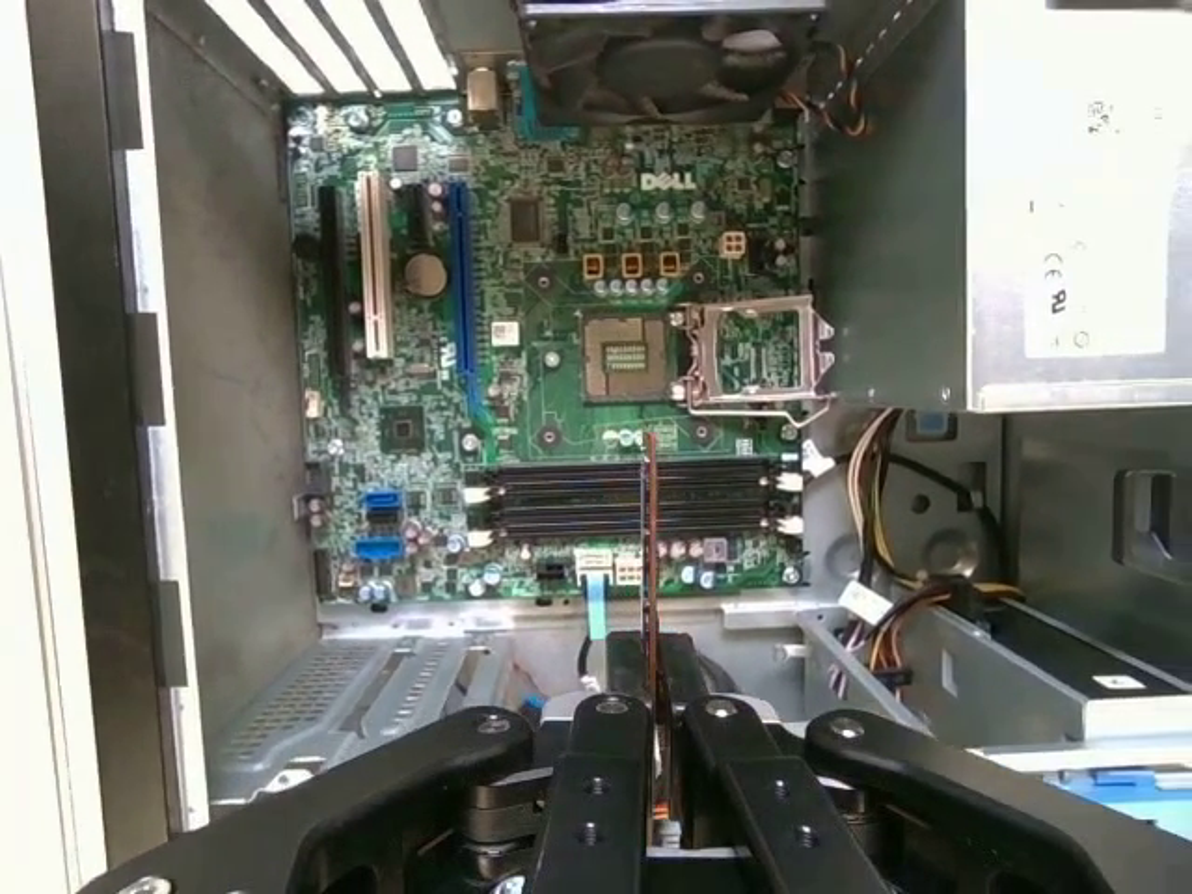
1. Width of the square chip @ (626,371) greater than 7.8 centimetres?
nope
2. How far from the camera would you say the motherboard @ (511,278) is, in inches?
approx. 14.0 inches
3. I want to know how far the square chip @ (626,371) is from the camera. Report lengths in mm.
approx. 359 millimetres
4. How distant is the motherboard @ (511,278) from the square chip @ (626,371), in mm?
approx. 72 millimetres
